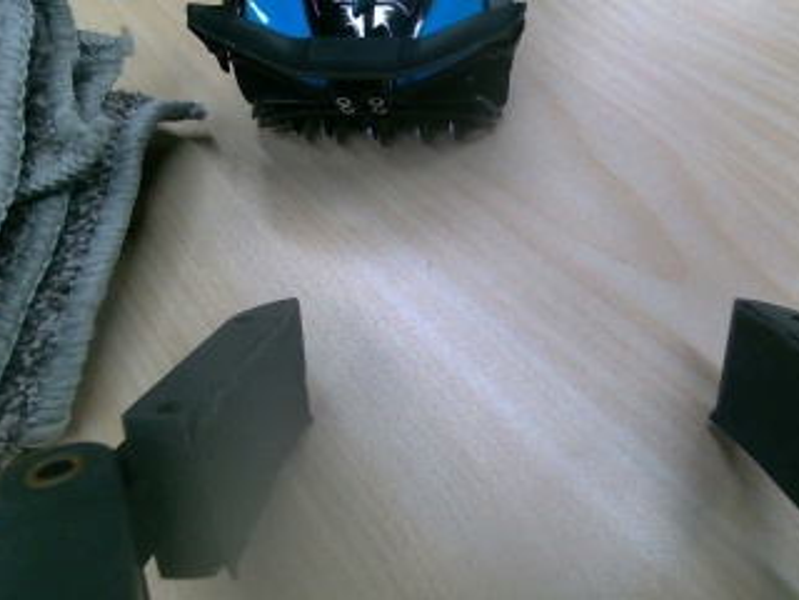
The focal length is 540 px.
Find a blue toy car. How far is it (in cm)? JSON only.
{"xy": [380, 66], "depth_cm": 10.9}
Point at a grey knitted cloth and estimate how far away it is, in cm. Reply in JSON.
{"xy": [41, 133], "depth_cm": 9.6}
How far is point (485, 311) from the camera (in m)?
0.114
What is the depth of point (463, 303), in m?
0.115
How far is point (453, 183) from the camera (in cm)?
13.1
